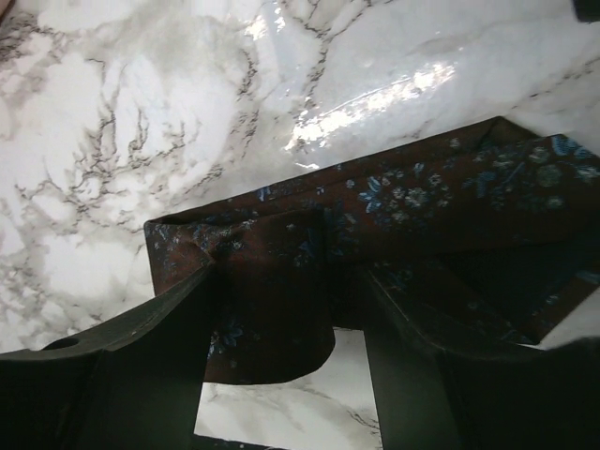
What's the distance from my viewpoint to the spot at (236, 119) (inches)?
6.8 in.
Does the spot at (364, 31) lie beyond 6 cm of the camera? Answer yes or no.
Yes.
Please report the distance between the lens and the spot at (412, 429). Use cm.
7.8 cm.
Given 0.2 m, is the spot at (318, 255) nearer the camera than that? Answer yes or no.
Yes.
